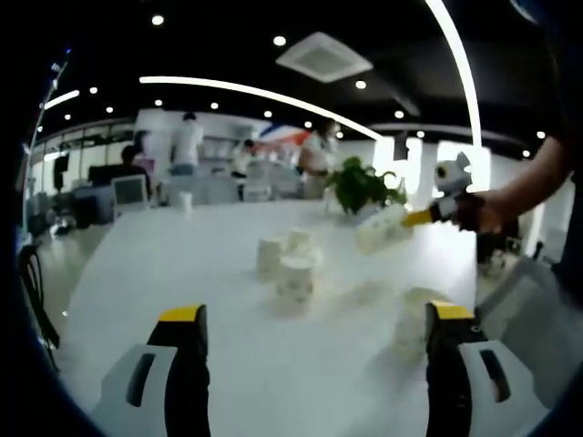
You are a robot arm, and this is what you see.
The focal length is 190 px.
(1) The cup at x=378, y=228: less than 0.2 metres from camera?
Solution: Nope.
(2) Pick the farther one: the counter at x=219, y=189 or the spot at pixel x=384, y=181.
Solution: counter at x=219, y=189
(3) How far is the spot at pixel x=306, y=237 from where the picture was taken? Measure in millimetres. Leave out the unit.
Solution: 418
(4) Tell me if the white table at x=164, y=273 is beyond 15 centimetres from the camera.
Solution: Yep.
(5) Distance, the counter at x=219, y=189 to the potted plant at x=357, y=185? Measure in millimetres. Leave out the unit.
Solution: 785
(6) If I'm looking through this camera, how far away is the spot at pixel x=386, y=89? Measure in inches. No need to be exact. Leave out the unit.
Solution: 113
